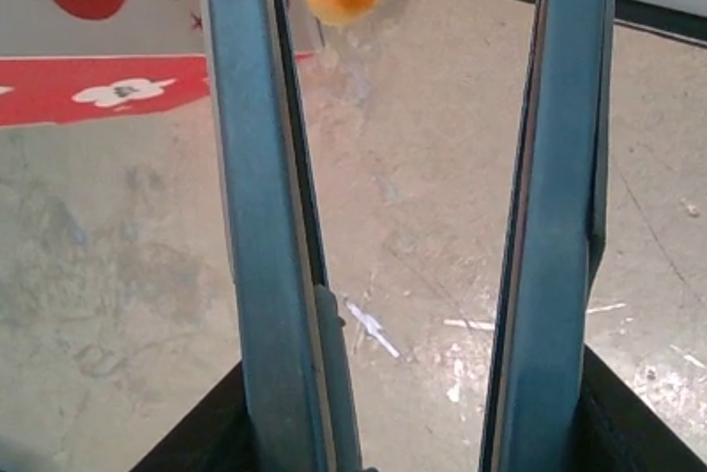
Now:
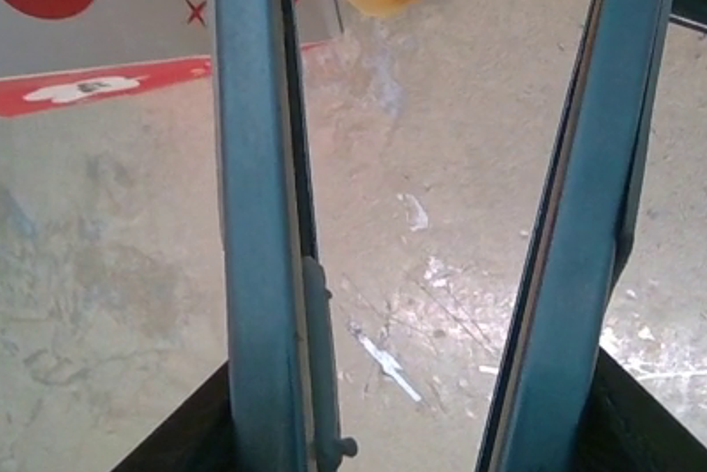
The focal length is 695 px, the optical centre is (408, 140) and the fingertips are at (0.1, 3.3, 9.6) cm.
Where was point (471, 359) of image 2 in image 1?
[436, 314]
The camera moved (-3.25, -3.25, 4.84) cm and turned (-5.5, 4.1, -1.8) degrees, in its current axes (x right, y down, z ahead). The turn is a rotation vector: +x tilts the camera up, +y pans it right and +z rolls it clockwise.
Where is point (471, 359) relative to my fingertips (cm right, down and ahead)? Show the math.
Same point in image 1: (436, 314)
Lens distortion: small
Corrected for the turn = (436, 314) rotated by (5.5, -4.1, 1.8) degrees = (382, 245)
Shift in y = 245 − 359 = -114 px
Pixels from centre = 245 − 140 = 105 px
Depth = (focal length × move down − pixels from centre × move ahead) / shift = (695 × (-3.25) − 105 × 4.84) / (-114) = (-2258.75 − 508.2) / (-114) = -2766.95 / (-114) = 24.3 cm
Right of the camera = (x − centre x) × depth / focal length = (471 − 408) × 24.3 / 695 = 2.2 cm
Down from the camera = (y − centre y) × depth / focal length = (359 − 140) × 24.3 / 695 = 7.7 cm
From the fingertips = (right, down, depth) − fingertips = (2.2, 7.7, 24.3) − (0.1, 3.3, 9.6) = (2.1, 4.4, 14.7) cm
If I closed now, would that point be between the fingertips? no
